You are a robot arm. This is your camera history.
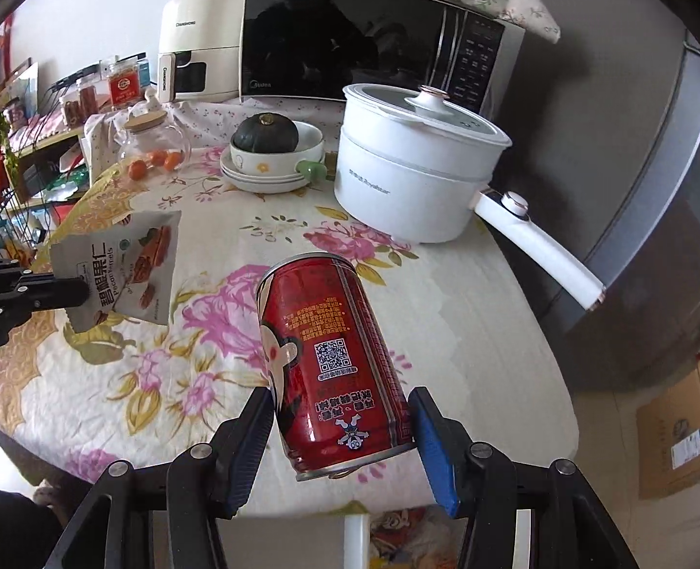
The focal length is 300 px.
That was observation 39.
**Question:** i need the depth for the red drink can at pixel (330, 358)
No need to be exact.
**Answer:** 0.10 meters

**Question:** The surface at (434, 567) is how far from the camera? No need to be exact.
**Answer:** 0.27 meters

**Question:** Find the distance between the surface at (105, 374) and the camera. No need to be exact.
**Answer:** 0.21 meters

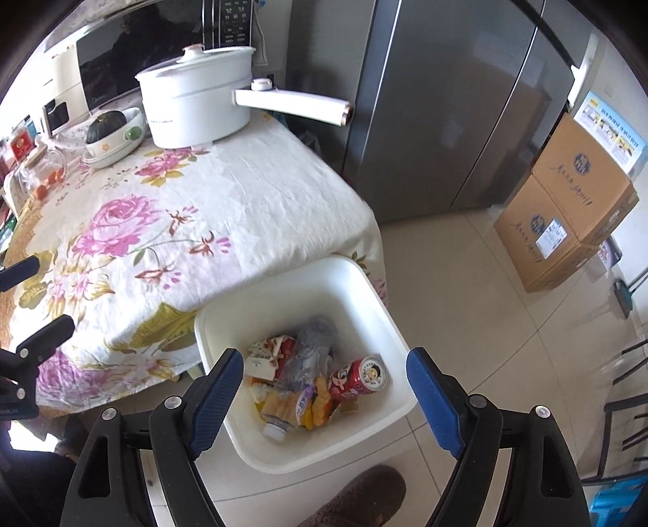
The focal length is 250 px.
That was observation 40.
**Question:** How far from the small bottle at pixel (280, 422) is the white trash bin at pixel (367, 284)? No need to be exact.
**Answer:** 0.23 meters

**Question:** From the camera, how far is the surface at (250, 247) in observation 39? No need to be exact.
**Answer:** 0.36 meters

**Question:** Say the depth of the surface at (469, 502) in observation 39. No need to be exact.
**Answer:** 0.05 meters

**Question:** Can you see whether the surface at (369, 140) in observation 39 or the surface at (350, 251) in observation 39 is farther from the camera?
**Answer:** The surface at (350, 251) in observation 39

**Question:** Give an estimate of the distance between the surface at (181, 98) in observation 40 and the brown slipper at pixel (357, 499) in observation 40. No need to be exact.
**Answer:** 0.75 meters

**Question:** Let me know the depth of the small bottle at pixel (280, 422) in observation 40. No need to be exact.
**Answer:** 0.32 meters

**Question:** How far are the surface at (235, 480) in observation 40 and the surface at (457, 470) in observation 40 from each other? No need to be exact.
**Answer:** 0.53 meters

